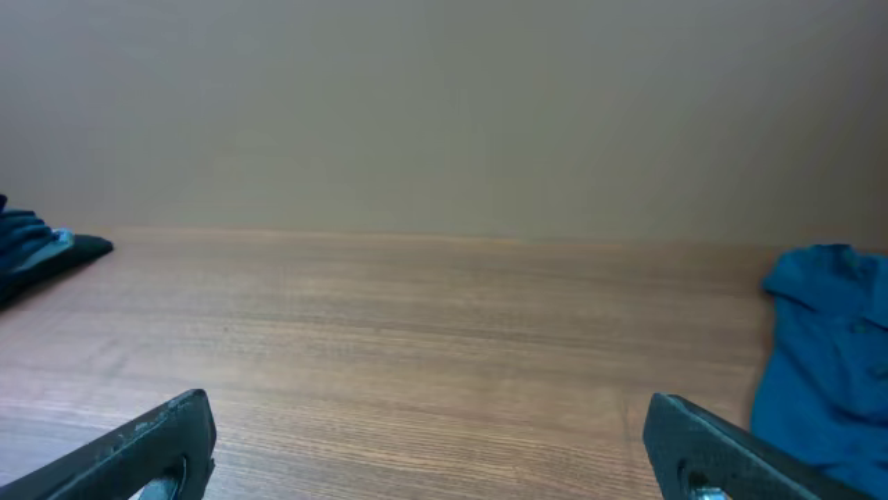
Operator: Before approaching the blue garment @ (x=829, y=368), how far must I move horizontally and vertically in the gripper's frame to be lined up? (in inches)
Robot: Right by 11.6 in / down by 6.0 in.
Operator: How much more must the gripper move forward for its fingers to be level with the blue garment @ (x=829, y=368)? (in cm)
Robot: 20.1 cm.
